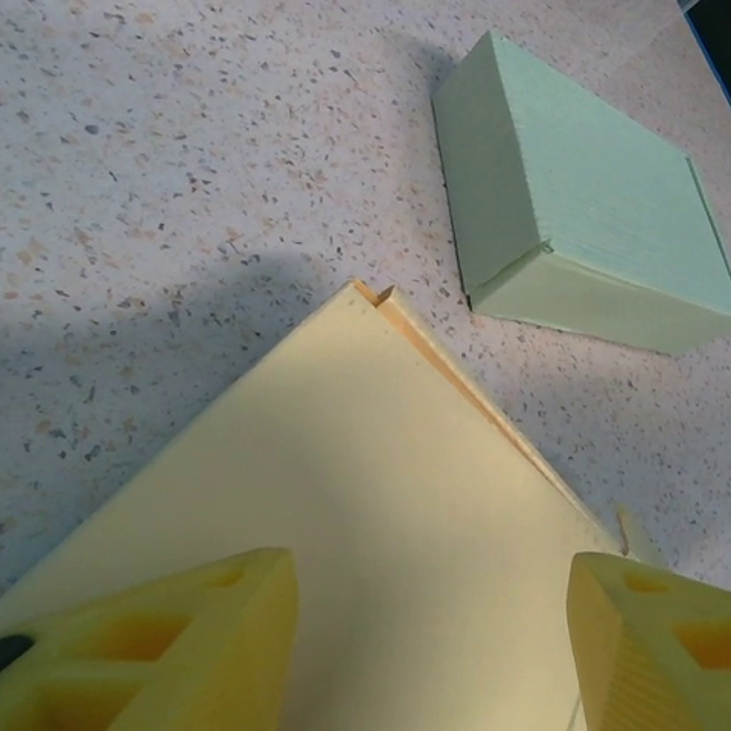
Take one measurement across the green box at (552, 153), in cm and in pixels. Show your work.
Physical size ≈ 13.6 cm
Endpoints: (512, 43), (621, 341)
Size in pixels = sqrt((621 - 512)^2 + (341 - 43)^2) = 317 px
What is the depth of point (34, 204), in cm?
14.2
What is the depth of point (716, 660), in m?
0.07
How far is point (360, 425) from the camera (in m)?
0.12
